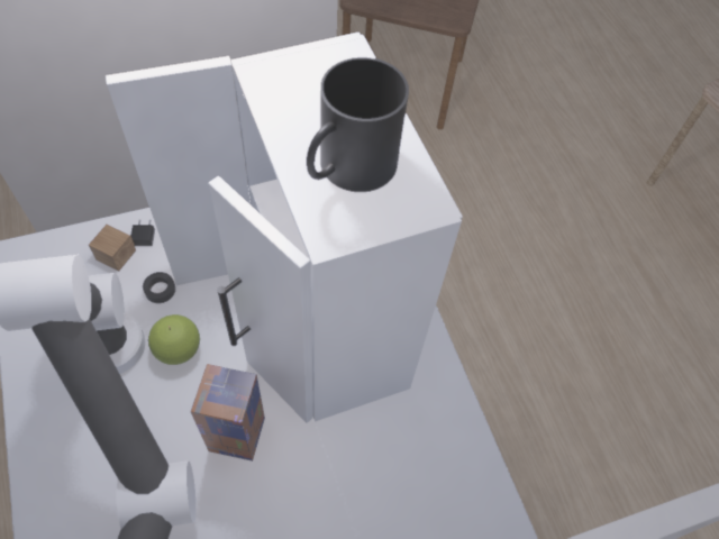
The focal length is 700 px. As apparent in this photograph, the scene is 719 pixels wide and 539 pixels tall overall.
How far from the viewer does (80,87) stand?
1.40 metres

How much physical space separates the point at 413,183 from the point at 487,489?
1.832 feet

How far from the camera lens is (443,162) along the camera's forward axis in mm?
2542

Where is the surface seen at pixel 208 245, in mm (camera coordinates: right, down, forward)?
(-254, -41, 1173)

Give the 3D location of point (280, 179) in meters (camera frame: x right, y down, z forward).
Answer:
(-0.088, -0.100, 0.773)

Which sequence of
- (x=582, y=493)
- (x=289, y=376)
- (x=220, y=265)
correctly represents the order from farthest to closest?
(x=582, y=493) > (x=220, y=265) > (x=289, y=376)

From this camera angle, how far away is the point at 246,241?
0.79 meters

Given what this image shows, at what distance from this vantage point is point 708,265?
2366mm

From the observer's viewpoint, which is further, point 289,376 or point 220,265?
point 220,265

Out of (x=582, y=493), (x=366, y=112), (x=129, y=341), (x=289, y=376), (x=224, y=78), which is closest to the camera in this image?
(x=366, y=112)

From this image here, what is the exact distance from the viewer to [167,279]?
4.058 feet

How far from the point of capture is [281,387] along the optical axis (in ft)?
3.63

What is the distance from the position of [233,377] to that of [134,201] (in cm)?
91.2

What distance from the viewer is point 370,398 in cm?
113.7

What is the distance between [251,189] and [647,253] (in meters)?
1.75

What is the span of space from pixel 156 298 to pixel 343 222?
0.59 m

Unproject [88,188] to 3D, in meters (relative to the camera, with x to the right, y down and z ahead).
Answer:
(-0.639, -0.192, 1.644)

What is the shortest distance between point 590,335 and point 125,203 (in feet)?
4.73

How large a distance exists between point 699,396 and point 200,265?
1.63m

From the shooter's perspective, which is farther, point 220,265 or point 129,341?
point 220,265

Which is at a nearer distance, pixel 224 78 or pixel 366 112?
pixel 366 112

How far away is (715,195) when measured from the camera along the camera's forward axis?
2526 mm

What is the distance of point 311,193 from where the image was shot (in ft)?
2.51
